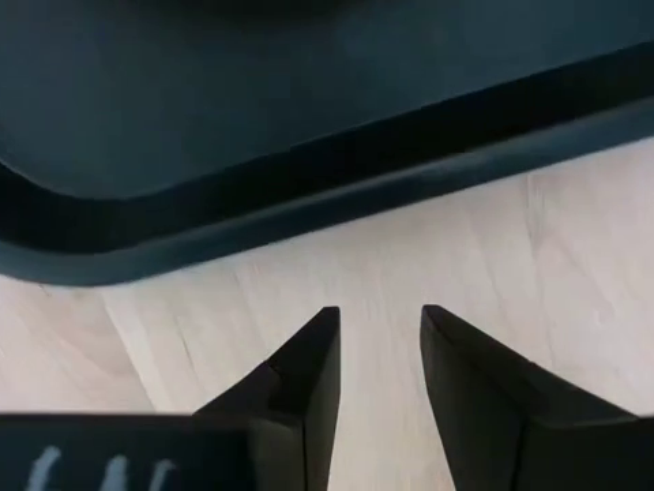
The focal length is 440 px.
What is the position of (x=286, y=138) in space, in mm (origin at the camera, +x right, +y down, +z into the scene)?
(-12, -31, 130)

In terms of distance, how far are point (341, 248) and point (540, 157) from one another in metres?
0.062

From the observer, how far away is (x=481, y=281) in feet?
0.454

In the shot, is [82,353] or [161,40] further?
[82,353]

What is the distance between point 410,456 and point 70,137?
0.157 m

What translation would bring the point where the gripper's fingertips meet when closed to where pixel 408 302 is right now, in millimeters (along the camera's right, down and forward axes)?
(13, -1, 34)

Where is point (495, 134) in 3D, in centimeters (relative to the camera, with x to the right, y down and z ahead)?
(4.4, -2.9, 11.4)

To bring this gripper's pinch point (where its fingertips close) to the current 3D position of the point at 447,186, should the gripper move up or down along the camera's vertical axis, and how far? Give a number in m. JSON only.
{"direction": "up", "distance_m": 0.035}

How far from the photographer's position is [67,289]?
151mm

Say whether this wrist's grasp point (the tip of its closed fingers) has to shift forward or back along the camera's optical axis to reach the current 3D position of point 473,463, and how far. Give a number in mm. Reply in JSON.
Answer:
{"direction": "back", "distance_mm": 36}

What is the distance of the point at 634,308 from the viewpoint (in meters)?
0.137

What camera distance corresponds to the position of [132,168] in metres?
0.135

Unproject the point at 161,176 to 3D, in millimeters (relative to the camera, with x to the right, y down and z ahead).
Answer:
(-51, -21, 136)

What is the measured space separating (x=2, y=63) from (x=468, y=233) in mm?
147

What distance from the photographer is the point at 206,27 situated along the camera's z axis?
122 millimetres

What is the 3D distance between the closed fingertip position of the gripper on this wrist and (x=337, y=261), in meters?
0.036

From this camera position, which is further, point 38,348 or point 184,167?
point 38,348

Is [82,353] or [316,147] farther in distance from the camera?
[82,353]

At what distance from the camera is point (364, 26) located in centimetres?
11.9

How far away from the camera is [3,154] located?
0.137 m

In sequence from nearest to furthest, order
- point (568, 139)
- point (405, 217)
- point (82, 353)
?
1. point (568, 139)
2. point (405, 217)
3. point (82, 353)

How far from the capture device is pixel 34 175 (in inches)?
5.44

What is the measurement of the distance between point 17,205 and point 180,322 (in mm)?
60

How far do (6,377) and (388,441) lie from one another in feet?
0.473

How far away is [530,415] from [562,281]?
9.4 cm

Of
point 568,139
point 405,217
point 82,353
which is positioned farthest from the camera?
point 82,353

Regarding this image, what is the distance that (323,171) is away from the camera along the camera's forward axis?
0.400 ft
